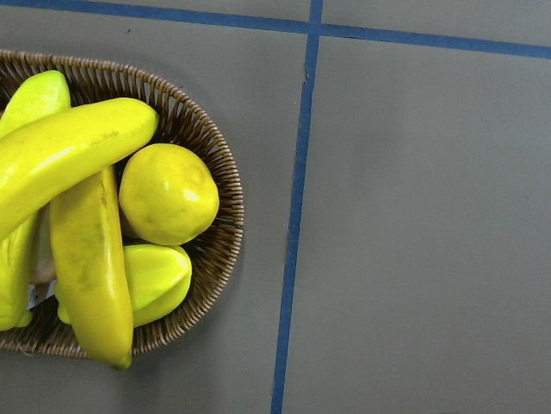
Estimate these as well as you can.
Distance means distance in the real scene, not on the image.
* **the spot at (287, 65) to the spot at (292, 151) straight line:** 73 millimetres
* **camera range to the spot at (13, 86):** 322 millimetres
* **the spot at (287, 65) z distance from camera:** 344 millimetres
